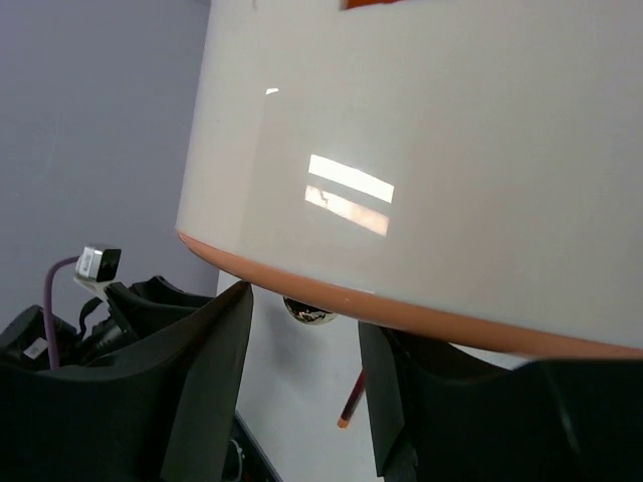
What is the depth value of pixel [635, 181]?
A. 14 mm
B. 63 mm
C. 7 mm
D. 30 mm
B
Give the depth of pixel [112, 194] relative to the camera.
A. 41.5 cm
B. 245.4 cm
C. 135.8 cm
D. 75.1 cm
D
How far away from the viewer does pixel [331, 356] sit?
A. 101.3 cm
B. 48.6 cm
B
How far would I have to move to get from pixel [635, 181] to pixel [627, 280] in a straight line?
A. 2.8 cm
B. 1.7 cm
B
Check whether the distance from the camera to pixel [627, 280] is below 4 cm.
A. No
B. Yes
A
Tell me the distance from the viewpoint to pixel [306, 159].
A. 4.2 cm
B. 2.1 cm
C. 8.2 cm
C
